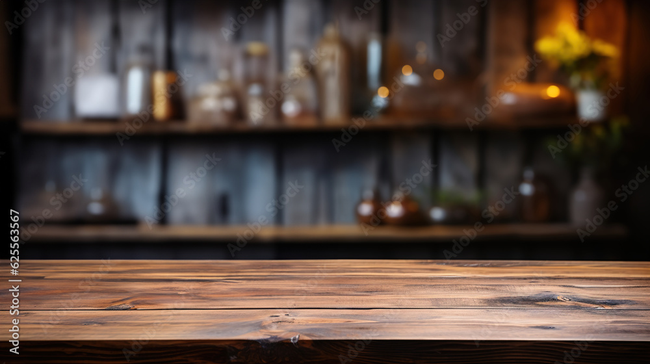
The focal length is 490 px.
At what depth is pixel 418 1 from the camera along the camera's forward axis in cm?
191

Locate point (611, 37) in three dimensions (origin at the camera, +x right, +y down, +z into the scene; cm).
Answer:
(110, -55, 189)

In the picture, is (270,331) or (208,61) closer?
(270,331)

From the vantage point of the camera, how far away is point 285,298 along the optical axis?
60 centimetres

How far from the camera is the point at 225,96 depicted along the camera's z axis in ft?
5.96

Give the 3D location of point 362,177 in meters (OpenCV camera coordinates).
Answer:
(0.15, -0.02, 1.97)

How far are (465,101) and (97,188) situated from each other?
56.9 inches

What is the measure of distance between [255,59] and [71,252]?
3.36 feet

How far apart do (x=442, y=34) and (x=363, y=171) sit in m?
0.61

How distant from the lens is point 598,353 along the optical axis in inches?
18.0

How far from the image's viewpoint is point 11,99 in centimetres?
187

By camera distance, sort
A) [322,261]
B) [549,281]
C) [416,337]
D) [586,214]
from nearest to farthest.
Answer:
[416,337]
[549,281]
[322,261]
[586,214]

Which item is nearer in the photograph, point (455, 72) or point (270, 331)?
point (270, 331)

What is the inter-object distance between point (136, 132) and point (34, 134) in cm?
38

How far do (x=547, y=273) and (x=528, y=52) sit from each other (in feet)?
4.54

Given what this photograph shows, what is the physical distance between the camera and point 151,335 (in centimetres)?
45

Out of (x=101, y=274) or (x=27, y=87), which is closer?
(x=101, y=274)

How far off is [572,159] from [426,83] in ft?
2.05

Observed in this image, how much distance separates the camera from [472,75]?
6.13 feet

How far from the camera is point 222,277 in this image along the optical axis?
2.37 feet

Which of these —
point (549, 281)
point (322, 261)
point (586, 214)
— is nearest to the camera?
point (549, 281)

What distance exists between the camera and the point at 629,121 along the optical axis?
5.97 feet

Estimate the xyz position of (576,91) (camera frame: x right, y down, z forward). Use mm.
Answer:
(910, -328, 1784)
